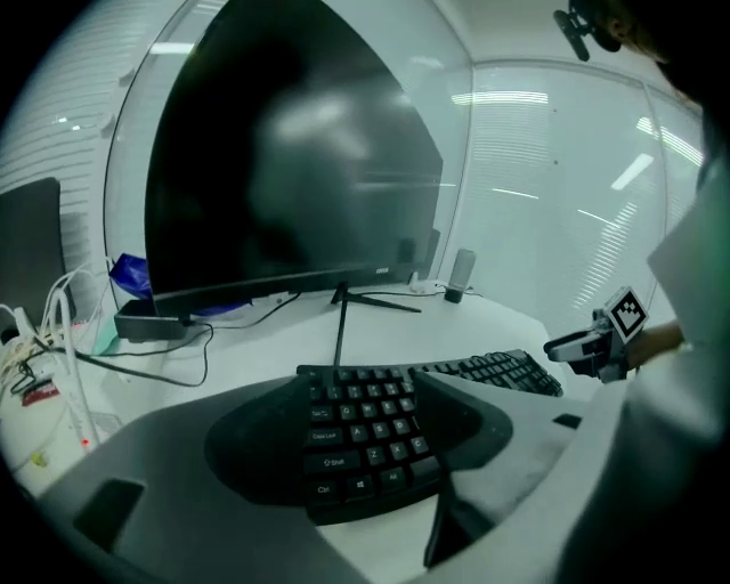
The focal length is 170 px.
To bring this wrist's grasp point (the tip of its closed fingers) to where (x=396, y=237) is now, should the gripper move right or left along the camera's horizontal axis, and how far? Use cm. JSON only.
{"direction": "right", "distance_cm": 5.5}

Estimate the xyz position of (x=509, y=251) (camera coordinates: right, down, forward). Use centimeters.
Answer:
(74.8, -21.1, 72.7)

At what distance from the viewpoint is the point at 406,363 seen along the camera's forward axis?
0.25 meters

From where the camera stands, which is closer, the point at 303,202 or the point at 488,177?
the point at 303,202

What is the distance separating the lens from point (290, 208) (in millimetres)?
143

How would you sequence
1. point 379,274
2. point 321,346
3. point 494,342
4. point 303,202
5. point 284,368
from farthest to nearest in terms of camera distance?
point 494,342, point 379,274, point 321,346, point 284,368, point 303,202

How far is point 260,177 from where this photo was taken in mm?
111

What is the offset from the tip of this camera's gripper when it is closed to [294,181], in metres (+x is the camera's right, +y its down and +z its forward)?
(-0.072, -0.155, 0.026)

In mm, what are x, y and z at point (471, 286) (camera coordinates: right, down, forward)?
(592, -30, 865)

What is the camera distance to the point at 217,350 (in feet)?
0.62

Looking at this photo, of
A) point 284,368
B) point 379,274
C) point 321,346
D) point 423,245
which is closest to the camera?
point 284,368

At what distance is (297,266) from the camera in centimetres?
16.9

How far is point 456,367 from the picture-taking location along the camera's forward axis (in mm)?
206

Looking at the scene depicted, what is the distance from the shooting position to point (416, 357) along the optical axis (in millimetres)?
272

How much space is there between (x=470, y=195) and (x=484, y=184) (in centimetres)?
10.1

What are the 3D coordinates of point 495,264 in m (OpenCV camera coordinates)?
(0.698, -0.151, 0.785)

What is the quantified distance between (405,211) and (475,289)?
78.2cm

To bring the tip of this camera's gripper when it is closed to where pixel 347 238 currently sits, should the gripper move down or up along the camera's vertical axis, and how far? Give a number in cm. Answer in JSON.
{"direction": "up", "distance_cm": 12.3}

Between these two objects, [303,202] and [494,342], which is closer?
[303,202]

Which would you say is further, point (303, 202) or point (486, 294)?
point (486, 294)

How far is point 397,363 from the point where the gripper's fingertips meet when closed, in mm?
157

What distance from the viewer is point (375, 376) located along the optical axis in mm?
174

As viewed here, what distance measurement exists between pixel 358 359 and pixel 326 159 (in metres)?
0.26

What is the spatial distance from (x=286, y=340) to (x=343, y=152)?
0.892ft

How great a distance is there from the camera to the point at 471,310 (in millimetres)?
563

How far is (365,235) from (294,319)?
0.662 feet

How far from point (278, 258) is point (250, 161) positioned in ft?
0.28
